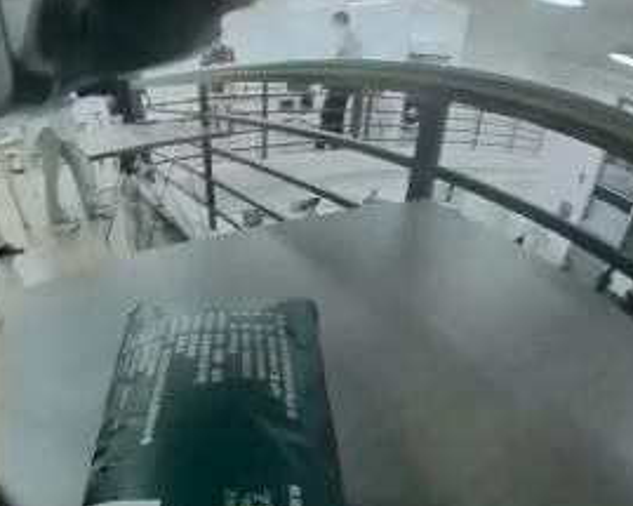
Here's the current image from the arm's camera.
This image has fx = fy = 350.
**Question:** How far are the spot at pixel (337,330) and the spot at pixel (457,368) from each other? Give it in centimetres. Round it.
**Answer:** 13 centimeters

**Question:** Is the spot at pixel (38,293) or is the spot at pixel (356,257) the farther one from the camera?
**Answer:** the spot at pixel (356,257)

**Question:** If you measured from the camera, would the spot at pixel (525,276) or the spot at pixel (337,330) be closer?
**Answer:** the spot at pixel (337,330)

